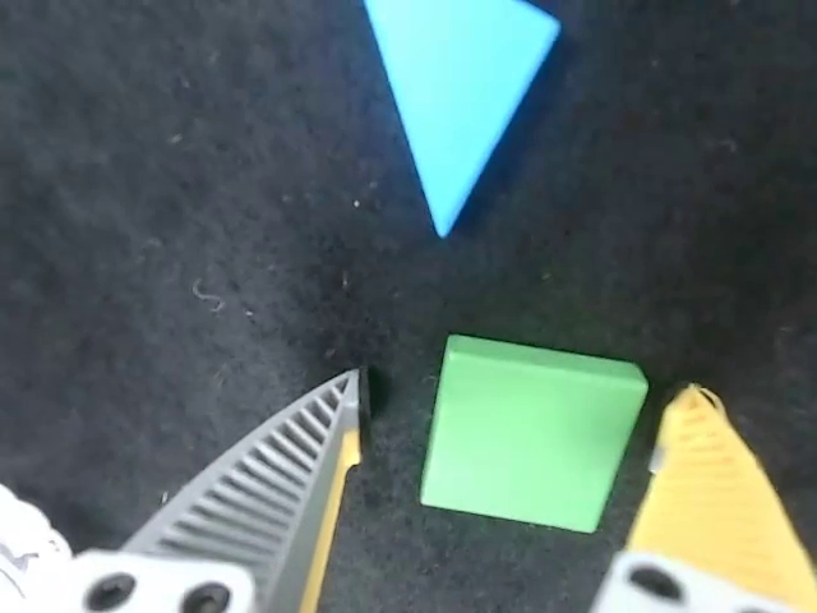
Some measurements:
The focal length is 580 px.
- the green square aperture needed: 34 millimetres
- deeper of the light blue triangle and the green square: the green square
